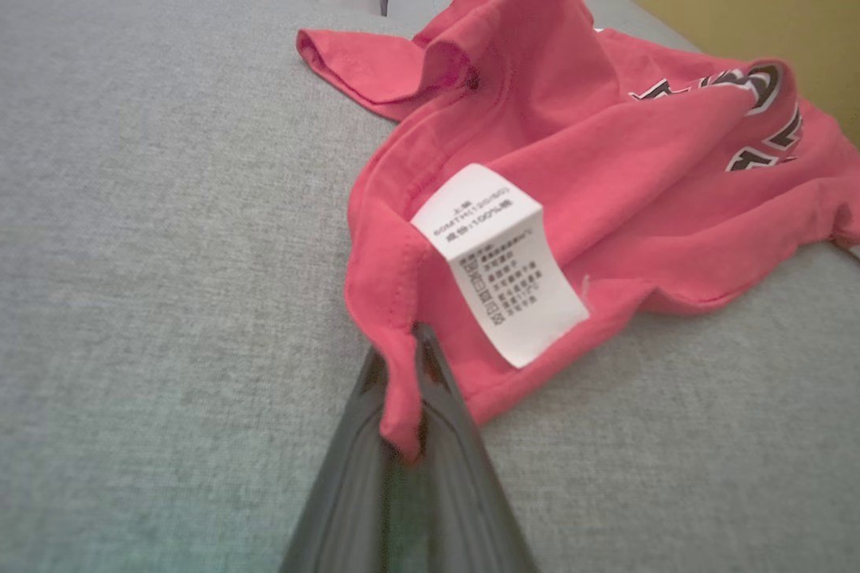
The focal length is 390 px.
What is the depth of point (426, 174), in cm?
13.1
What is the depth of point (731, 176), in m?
0.165
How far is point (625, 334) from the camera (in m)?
0.117
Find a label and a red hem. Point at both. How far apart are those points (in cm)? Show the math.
Label: pixel (498, 263), depth ≈ 9.6 cm
Red hem: pixel (404, 374), depth ≈ 8.0 cm
Offset across the image ≈ 3.4 cm
Depth offset = 9.6 − 8.0 = 1.6 cm
Straight-line distance = √(offset across the image² + depth offset²) = √(3.4² + 1.6²) = 3.8 cm
